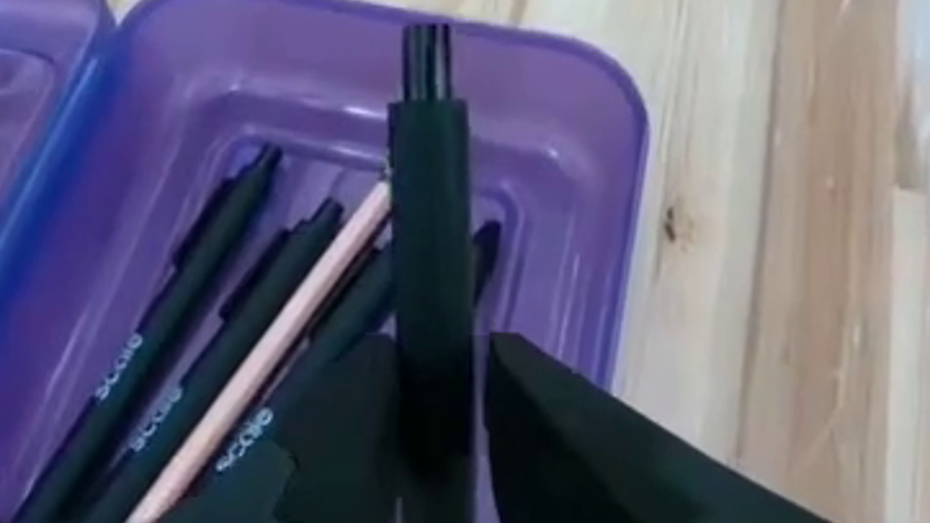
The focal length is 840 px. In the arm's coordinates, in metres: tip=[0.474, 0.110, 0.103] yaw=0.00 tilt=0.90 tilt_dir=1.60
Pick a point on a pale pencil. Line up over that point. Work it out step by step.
Pale pencil: pixel (287, 325)
Going straight down, the gripper lands at: (449, 373)
Gap right in the picture: about -0.035 m
Gap up in the picture: about 0.046 m
Picture right, in the arm's axes = (cos(yaw), sin(yaw)) = (cos(0.00), sin(0.00)) = (1.000, 0.000)
Picture up, in the arm's axes = (-sin(yaw), cos(yaw)) = (0.000, 1.000)
Move = gap right * picture right + gap up * picture up = -0.035 * (1.000, 0.000) + 0.046 * (0.000, 1.000) = (-0.035, 0.046) m
Target = tip + move = (0.474, 0.110) + (-0.035, 0.046) = (0.439, 0.156) m
Length of the move = sqrt((-0.035)^2 + 0.046^2) = 0.058 m
Lined up to begin with (within 0.02 m)? 0.058 >= 0.02, so no
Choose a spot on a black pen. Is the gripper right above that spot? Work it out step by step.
Black pen: pixel (431, 197)
Going straight down, the gripper lands at: (449, 373)
Gap right in the picture: about -0.002 m
Gap up in the picture: about 0.013 m
Picture right, in the arm's axes = (cos(yaw), sin(yaw)) = (cos(0.00), sin(0.00)) = (1.000, 0.000)
Picture up, in the arm's axes = (-sin(yaw), cos(yaw)) = (0.000, 1.000)
Move = gap right * picture right + gap up * picture up = -0.002 * (1.000, 0.000) + 0.013 * (0.000, 1.000) = (-0.002, 0.013) m
Target = tip + move = (0.474, 0.110) + (-0.002, 0.013) = (0.472, 0.123) m
Length of the move = sqrt((-0.002)^2 + 0.013^2) = 0.013 m
Lined up (within 0.02 m)? 0.013 < 0.02, so yes
